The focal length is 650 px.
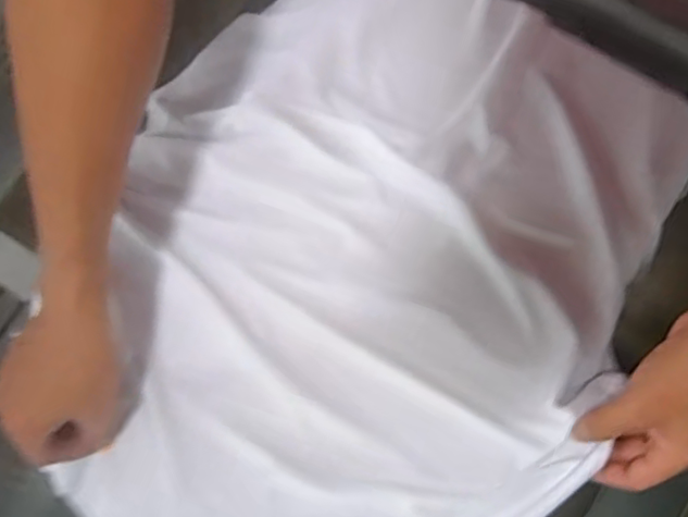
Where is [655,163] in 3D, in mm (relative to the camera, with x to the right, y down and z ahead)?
(254, -75, 532)

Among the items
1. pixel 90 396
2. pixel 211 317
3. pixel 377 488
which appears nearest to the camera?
pixel 90 396

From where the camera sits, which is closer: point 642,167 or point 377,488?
point 377,488

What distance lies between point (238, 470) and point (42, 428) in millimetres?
143

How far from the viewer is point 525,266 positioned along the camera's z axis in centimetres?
51.5

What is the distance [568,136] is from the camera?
54.2 centimetres

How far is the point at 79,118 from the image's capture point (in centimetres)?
38.4

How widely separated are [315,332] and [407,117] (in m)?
0.195

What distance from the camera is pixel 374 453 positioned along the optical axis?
487 mm

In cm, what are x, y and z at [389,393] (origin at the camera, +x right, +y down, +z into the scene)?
(3.6, 10.7, 50.1)

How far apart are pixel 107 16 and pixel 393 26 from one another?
27.7 cm

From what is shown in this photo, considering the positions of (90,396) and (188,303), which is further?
(188,303)

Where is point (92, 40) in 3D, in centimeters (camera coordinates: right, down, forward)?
(-13.6, -11.6, 37.1)

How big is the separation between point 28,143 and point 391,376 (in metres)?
0.295

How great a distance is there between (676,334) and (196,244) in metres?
0.366

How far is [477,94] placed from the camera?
55.6cm

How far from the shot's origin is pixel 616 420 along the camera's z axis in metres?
0.425

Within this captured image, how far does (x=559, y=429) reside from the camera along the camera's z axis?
1.553 ft

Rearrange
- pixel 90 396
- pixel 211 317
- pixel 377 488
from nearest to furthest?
pixel 90 396, pixel 377 488, pixel 211 317

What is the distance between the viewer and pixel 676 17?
596mm

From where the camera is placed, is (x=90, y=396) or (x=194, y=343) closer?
(x=90, y=396)

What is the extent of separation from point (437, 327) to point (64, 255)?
274 millimetres

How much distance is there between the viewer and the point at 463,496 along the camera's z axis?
0.469 metres
